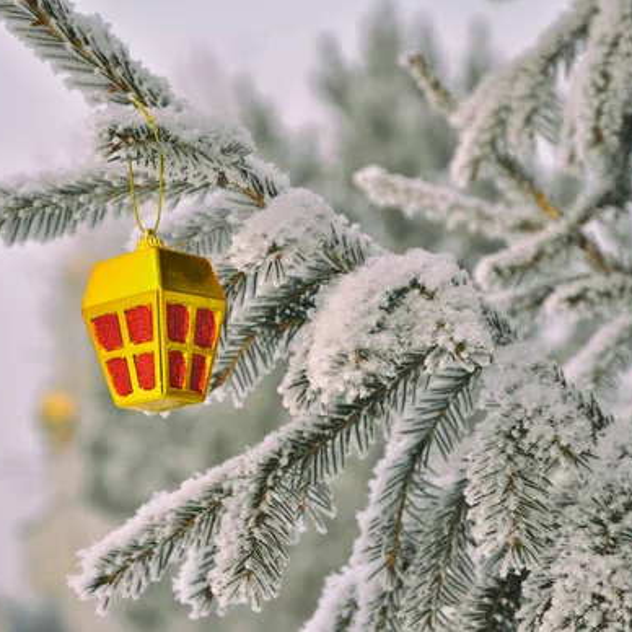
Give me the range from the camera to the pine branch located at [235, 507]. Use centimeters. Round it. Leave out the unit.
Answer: 44
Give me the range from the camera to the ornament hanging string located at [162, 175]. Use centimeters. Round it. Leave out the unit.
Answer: 43
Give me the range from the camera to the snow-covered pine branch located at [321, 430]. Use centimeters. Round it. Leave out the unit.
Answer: 46
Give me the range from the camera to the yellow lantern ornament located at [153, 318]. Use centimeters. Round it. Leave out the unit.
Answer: 44
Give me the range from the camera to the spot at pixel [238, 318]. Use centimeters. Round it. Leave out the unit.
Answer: 48
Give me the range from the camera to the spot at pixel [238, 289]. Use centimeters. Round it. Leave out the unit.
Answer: 48
